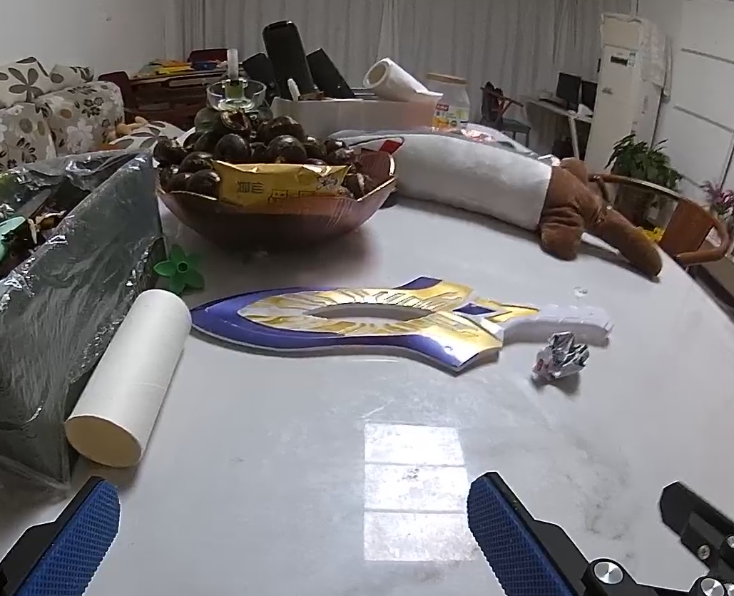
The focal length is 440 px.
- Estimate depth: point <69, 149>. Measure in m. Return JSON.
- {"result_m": 1.64}
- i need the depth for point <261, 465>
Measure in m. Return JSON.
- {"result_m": 0.19}
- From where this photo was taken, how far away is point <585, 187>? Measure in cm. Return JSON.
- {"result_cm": 48}
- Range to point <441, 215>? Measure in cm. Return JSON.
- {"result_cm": 49}
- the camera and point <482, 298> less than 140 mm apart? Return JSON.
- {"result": false}
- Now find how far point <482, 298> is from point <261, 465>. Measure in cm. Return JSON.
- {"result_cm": 20}
